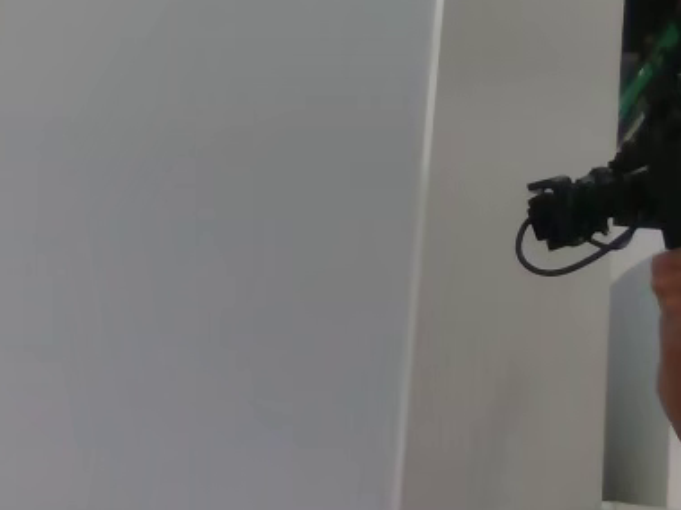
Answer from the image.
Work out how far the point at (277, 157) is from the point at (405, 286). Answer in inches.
Just about 5.5 inches.
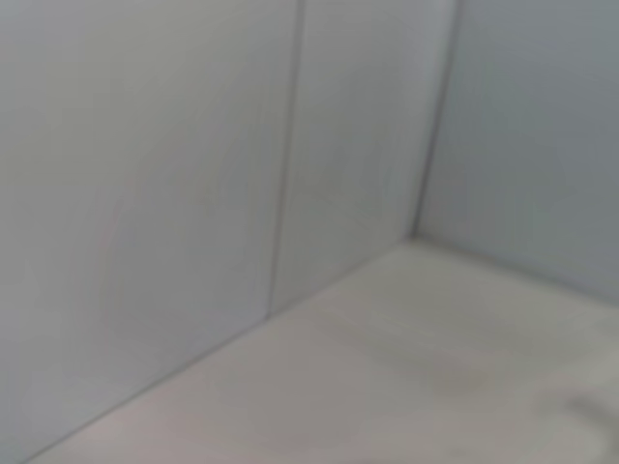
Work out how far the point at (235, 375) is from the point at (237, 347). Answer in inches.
Just about 1.9 inches.
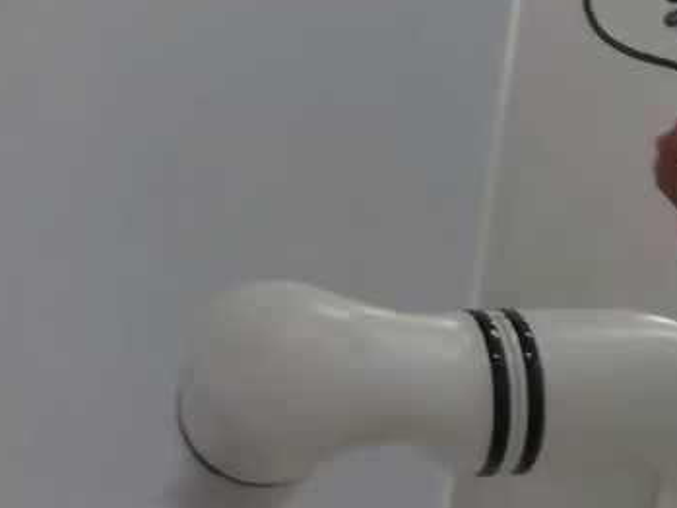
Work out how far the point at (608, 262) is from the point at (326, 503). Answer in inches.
Just about 47.0 inches.
